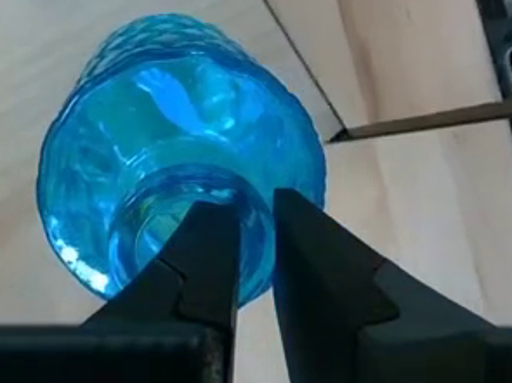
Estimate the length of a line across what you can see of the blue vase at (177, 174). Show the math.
True size ≈ 5.5 cm
Edges: (98, 294), (254, 60)
Size in pixels = √((254 - 98)² + (294 - 60)²) = 281 px
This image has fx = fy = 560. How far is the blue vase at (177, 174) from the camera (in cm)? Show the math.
Distance from the camera = focal length × true size / size in pixels = 560 × 5.5 / 281 = 11.0 cm
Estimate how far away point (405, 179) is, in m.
0.311
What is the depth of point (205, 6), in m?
0.238
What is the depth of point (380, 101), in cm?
31.1
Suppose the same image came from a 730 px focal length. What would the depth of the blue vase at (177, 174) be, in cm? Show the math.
Distance from the camera = focal length × true size / size in pixels = 730 × 5.5 / 281 = 14.3 cm
